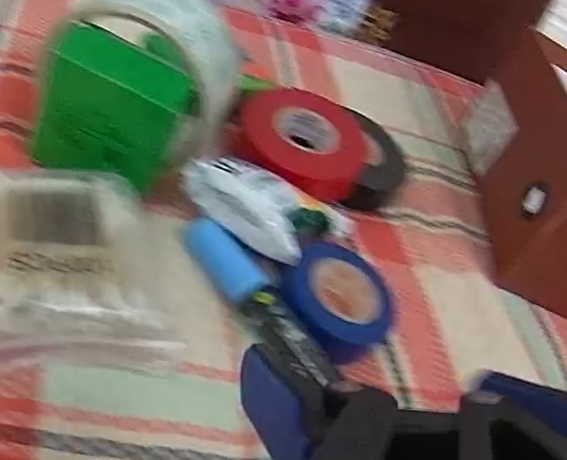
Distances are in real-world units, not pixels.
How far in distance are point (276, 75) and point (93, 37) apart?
0.195 meters

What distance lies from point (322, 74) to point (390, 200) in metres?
0.126

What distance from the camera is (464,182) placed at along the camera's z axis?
44.5 centimetres

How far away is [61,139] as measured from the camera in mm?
258

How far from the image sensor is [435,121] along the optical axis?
19.24 inches

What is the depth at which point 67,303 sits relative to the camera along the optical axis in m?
0.199

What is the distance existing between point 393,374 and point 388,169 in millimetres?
138

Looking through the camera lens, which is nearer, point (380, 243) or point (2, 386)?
point (2, 386)

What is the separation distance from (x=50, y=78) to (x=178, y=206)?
0.084 m

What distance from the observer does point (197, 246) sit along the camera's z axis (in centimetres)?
26.9

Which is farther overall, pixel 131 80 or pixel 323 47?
pixel 323 47

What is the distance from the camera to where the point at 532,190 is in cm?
37.8

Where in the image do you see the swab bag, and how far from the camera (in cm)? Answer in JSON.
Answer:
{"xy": [64, 270], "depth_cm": 20.5}

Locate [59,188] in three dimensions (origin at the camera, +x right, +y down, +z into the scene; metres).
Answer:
(-0.083, -0.015, 0.224)

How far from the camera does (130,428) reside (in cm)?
20.3

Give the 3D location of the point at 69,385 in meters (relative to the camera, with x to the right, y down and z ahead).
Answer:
(-0.071, 0.054, 0.203)

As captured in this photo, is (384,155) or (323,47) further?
(323,47)

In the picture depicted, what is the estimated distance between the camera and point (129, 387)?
214 millimetres
